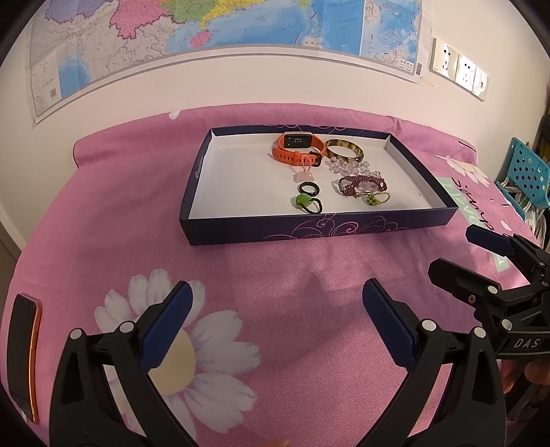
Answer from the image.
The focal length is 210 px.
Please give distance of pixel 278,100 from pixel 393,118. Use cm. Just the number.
24.1
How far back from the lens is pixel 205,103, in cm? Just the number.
32.1
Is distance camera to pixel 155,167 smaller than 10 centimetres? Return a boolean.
false
